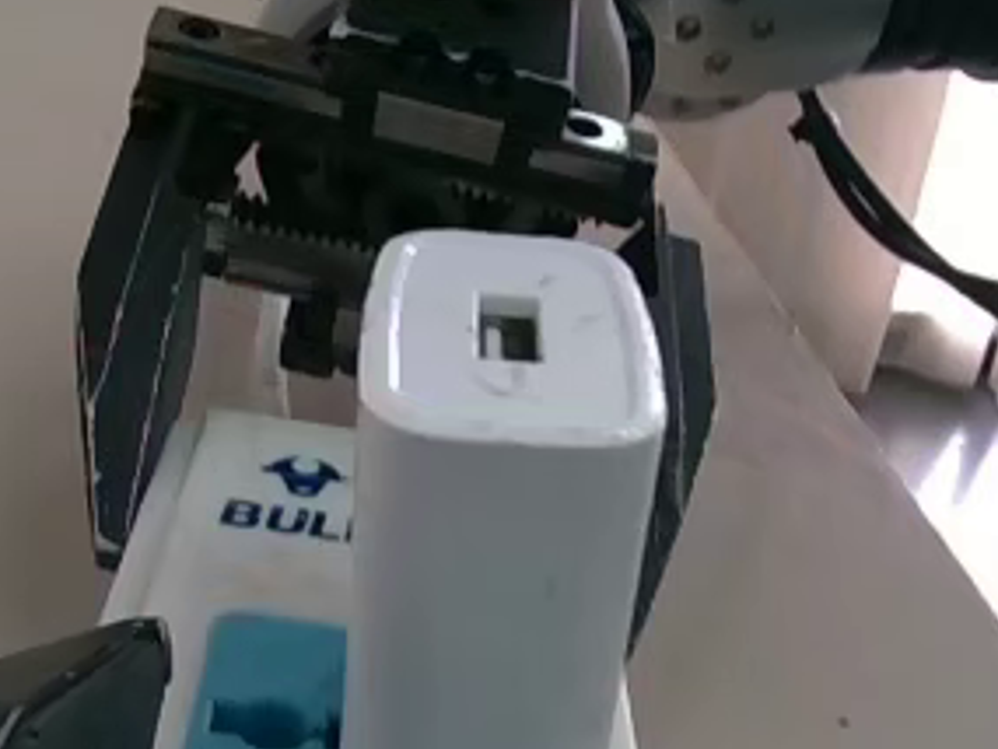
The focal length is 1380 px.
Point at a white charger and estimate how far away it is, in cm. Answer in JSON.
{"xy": [513, 386], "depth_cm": 10.8}
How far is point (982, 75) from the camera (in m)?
0.305
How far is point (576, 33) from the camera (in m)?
0.211
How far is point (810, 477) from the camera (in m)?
0.271
